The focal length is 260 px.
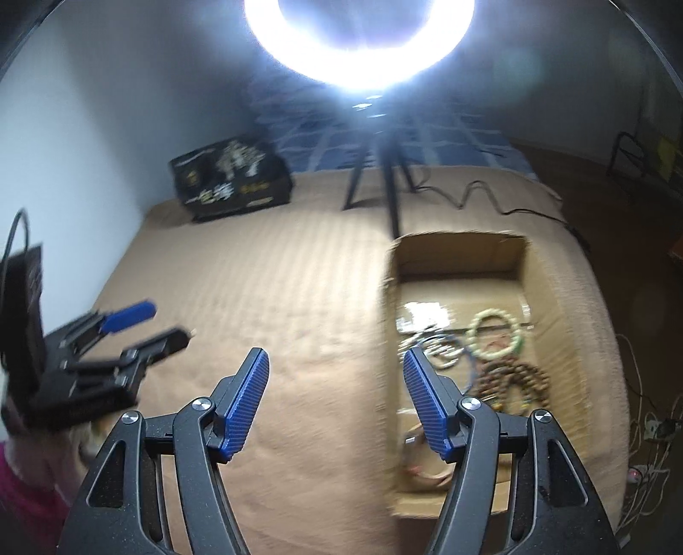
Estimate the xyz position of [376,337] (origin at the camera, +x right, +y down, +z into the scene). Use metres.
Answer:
(0.043, 0.056, 0.274)

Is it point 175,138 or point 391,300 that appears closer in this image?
point 391,300

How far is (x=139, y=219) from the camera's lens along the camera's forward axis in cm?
56.8

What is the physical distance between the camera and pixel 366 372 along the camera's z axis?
25.1cm

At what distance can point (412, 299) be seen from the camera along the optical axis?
0.284m

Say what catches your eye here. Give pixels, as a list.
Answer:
- box (391, 299)
- green bracelet (495, 337)

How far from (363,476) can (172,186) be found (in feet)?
2.833

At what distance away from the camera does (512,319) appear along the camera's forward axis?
0.233m

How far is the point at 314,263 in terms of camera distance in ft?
1.187

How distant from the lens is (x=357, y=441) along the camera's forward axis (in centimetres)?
20.9

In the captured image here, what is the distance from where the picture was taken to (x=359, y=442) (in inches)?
8.19

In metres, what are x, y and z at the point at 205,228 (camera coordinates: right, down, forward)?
(-0.269, -0.115, 0.488)

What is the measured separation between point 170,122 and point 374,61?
0.734m

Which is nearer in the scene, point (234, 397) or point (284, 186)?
point (234, 397)

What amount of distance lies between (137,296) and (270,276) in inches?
11.62

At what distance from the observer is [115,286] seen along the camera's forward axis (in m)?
0.444

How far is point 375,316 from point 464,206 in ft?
0.820
